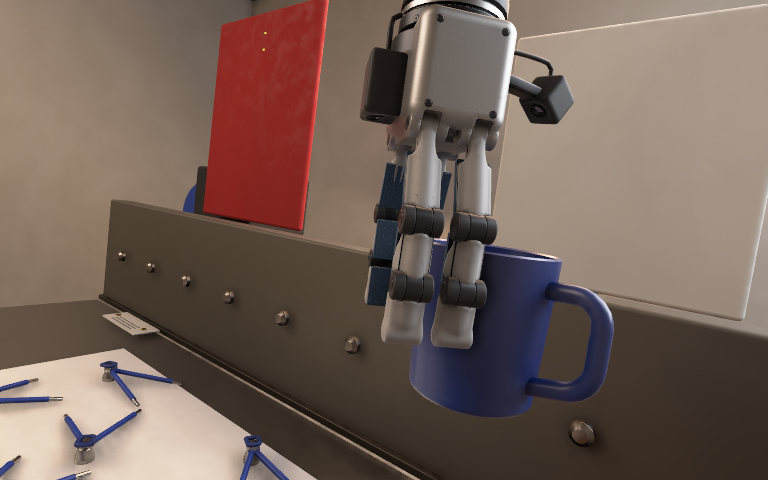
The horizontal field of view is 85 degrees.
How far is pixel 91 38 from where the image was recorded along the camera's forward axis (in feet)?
6.962

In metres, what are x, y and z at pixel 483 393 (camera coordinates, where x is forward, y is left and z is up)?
(0.235, -0.056, -0.086)

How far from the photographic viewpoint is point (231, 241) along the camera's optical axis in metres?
0.877

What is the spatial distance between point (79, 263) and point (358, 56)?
1.857 metres

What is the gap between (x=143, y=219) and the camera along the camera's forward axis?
3.640ft

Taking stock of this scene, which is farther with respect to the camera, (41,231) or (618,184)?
(41,231)

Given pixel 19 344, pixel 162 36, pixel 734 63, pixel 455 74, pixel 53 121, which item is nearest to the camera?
pixel 455 74

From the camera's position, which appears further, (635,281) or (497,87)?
(635,281)

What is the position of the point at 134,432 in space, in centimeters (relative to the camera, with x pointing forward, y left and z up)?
(60.2, 36.0, -27.8)

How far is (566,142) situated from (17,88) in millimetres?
2388

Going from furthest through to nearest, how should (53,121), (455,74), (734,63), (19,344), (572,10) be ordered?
(53,121), (572,10), (19,344), (734,63), (455,74)

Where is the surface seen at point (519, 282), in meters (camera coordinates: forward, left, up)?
(0.228, -0.074, -0.023)

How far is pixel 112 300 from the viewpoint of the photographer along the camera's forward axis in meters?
1.199

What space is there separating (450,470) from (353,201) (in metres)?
1.779

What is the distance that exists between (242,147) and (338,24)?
137.0cm

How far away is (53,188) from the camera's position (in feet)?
6.843

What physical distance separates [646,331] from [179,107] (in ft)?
8.942

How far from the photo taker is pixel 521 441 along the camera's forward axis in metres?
0.515

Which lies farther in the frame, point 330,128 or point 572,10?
point 330,128

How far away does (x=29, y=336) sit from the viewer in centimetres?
90.6

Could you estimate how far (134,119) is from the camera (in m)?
2.334

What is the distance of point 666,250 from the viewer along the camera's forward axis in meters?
0.689

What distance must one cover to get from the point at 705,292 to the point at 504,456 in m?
0.423
